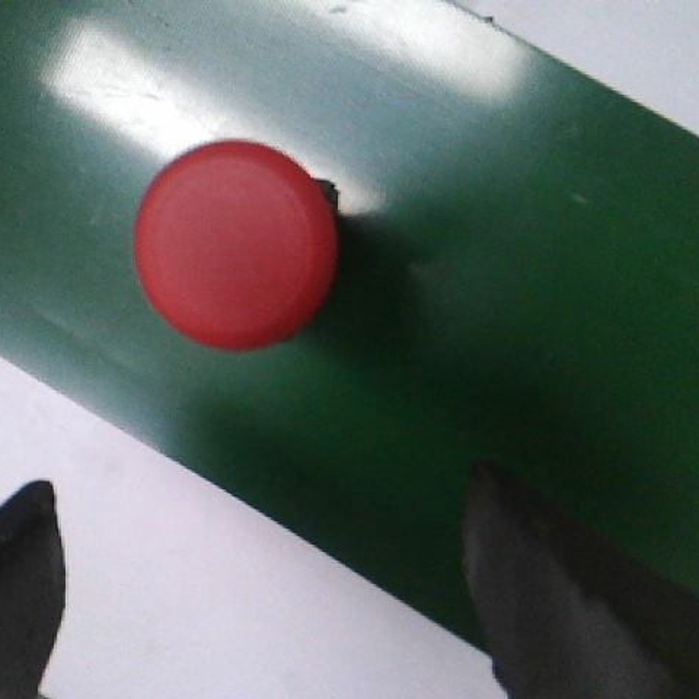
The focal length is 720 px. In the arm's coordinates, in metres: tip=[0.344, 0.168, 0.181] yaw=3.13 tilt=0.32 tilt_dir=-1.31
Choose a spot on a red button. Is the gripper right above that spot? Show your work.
Red button: pixel (235, 243)
Where the gripper would land: (299, 427)
Offset right in the image ~ -0.005 m
Offset up in the image ~ 0.046 m
Image right, in the arm's axes = (cos(yaw), sin(yaw)) = (cos(3.13), sin(3.13)) = (-1.000, 0.012)
Image up, in the arm's axes = (-sin(yaw), cos(yaw)) = (-0.012, -1.000)
Move = offset right * image right + offset up * image up = -0.005 * (-1.000, 0.012) + 0.046 * (-0.012, -1.000) = (0.004, -0.046) m
New position = tip + move = (0.344, 0.168) + (0.004, -0.046) = (0.348, 0.122) m
Distance to move = sqrt(0.004**2 + (-0.046)**2) = 0.046 m
Lined up (within 0.02 m)? 0.046 >= 0.02, so no
